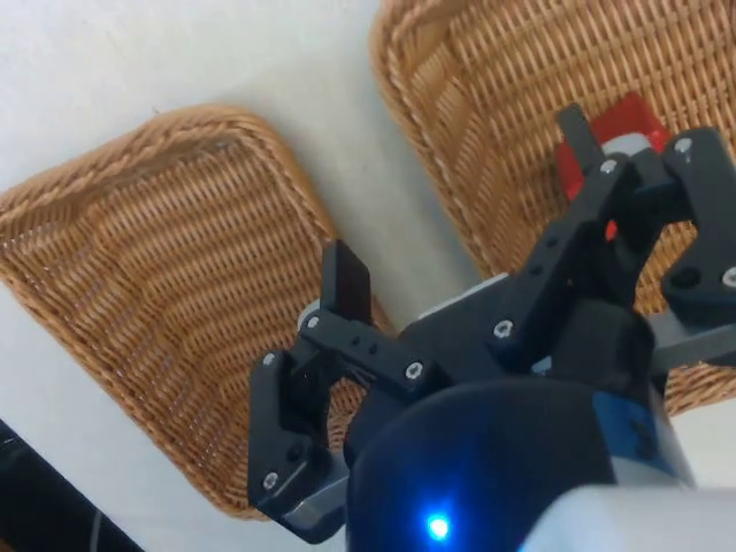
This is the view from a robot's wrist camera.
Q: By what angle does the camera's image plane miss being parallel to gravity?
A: about 54 degrees
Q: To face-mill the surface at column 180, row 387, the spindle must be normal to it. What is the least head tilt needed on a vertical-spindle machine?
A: about 69 degrees
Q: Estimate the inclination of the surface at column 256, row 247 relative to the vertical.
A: about 89 degrees
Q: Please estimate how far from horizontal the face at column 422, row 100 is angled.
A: about 74 degrees
